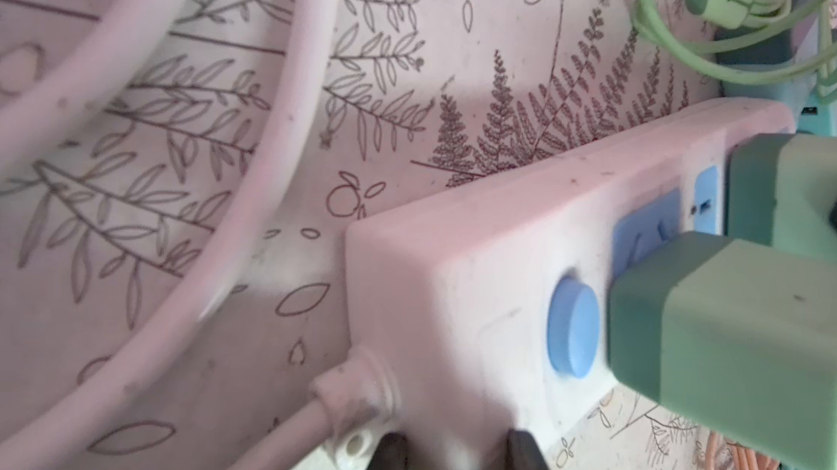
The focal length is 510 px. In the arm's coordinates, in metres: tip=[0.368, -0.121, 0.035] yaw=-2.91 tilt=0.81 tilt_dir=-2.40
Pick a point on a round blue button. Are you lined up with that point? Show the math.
Round blue button: at (572, 321)
Spot straight below the gripper: (462, 449)
Gap right in the image ≈ 0.018 m
Gap up in the image ≈ 0.021 m
Image right, in the arm's axes = (cos(yaw), sin(yaw)) = (cos(-2.91), sin(-2.91)) = (-0.973, -0.230)
Image up, in the arm's axes = (-sin(yaw), cos(yaw)) = (0.230, -0.973)
Move = gap right × image right + gap up × image up = 0.018 × (-0.973, -0.230) + 0.021 × (0.230, -0.973) = (-0.013, -0.025) m
Target = tip + move = (0.368, -0.121) + (-0.013, -0.025) = (0.355, -0.146) m
Distance to move = √((-0.013)² + (-0.025)²) = 0.028 m
Lined up (within 0.02 m)? 0.028 ≥ 0.02, so no
